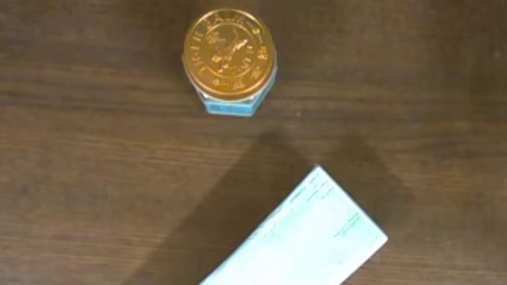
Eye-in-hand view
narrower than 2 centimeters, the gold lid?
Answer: No
